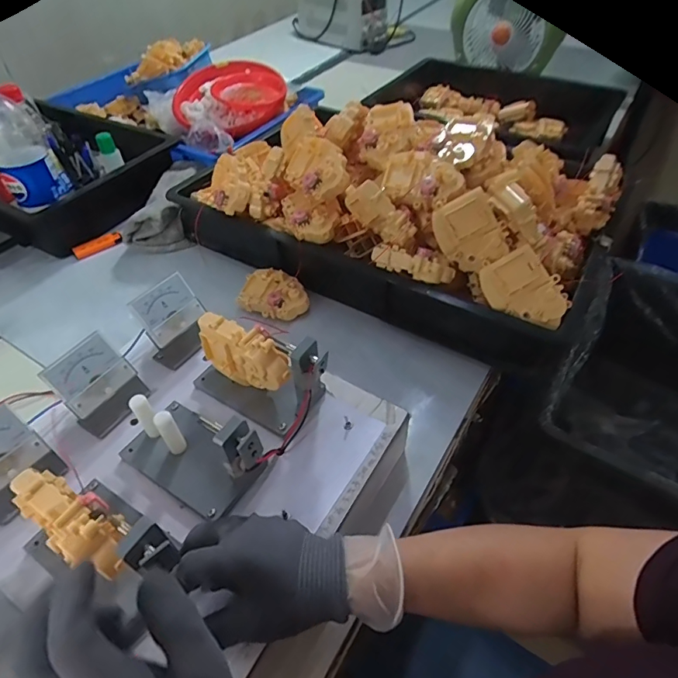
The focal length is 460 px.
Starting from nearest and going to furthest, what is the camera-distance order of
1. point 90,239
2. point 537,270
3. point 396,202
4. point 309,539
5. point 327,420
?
point 309,539 < point 327,420 < point 537,270 < point 396,202 < point 90,239

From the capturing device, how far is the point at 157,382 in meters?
0.482

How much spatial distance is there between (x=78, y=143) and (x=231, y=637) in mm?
786

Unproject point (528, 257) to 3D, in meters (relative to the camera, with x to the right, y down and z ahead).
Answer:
(0.206, -0.088, 0.495)

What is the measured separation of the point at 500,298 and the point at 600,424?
480 mm

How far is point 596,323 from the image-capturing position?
0.747 m

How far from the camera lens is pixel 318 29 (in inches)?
59.27

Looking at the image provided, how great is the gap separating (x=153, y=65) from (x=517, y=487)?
1.172 metres

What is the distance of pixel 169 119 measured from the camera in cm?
100.1

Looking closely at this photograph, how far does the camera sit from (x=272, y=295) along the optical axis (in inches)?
24.60

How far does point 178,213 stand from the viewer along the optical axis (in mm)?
748

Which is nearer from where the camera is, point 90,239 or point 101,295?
point 101,295

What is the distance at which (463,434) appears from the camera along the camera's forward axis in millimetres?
513

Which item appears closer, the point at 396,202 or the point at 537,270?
the point at 537,270

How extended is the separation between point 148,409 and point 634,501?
573mm

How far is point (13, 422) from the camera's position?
38.1 centimetres

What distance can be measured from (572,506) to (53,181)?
90.7 cm

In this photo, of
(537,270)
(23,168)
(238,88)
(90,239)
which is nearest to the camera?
(537,270)

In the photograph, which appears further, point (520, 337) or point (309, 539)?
point (520, 337)

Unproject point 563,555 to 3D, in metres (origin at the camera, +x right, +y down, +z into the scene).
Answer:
(0.170, 0.164, 0.346)

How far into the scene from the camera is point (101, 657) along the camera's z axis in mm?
212

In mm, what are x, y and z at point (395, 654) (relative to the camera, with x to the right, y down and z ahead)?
(60, 338, 489)

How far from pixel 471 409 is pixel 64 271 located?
65.8 centimetres
